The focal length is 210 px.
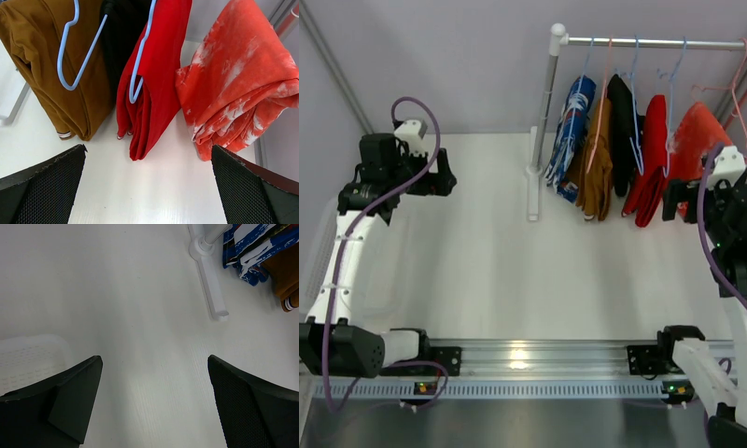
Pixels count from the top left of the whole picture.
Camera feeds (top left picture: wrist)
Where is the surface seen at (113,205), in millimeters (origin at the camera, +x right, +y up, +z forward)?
(-71, -187, 411)

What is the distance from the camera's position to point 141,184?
435mm

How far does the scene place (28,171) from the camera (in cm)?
9.6

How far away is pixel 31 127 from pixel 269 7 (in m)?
0.669

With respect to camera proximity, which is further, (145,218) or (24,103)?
(24,103)

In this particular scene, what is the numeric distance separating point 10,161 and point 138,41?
0.384 meters

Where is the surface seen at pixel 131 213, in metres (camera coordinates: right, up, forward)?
(-0.036, -0.201, 0.407)

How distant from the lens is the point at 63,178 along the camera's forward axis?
113 millimetres

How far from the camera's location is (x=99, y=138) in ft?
1.556

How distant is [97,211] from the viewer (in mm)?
403

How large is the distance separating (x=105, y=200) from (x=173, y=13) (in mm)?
360

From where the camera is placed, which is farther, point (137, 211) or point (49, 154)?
point (49, 154)

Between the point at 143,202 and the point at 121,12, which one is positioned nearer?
the point at 121,12

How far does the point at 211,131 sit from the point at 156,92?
16.0cm

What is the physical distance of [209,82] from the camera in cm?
41.4

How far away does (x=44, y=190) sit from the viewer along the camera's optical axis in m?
0.094

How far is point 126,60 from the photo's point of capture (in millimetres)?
376

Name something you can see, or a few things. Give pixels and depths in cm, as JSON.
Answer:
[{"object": "tan-brown trousers", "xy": [40, 49], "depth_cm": 25.5}]
